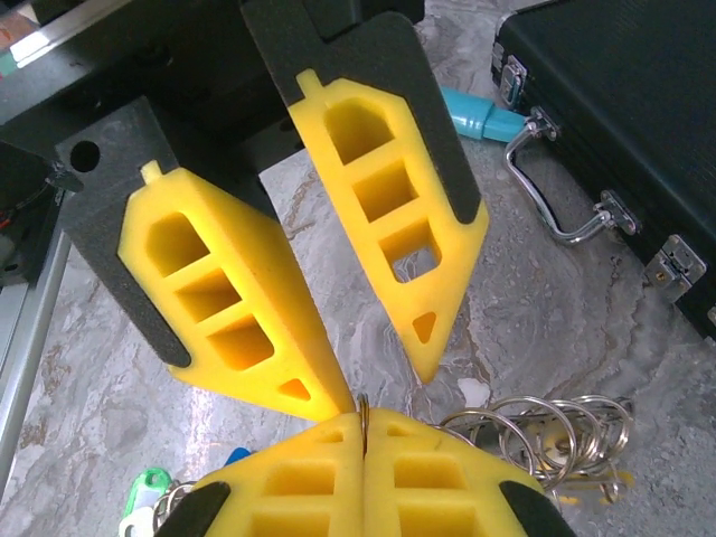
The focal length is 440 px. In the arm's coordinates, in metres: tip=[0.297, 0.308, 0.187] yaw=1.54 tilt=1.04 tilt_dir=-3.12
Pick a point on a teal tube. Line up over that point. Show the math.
Teal tube: pixel (481, 112)
Going straight down, the gripper lands at: (390, 512)
Error right in the picture ~ 0.088 m
Error up in the picture ~ 0.276 m
Picture right, in the arm's axes = (cos(yaw), sin(yaw)) = (cos(1.54), sin(1.54)) = (0.031, 1.000)
Picture up, in the arm's axes = (-sin(yaw), cos(yaw)) = (-1.000, 0.031)
Move = error right * picture right + error up * picture up = 0.088 * (0.031, 1.000) + 0.276 * (-1.000, 0.031) = (-0.273, 0.097) m
Goal = tip + move = (0.297, 0.308) + (-0.273, 0.097) = (0.024, 0.405) m
Distance to move = sqrt((-0.273)**2 + 0.097**2) = 0.290 m
Lined up before the move (within 0.02 m)? 0.290 >= 0.02, so no
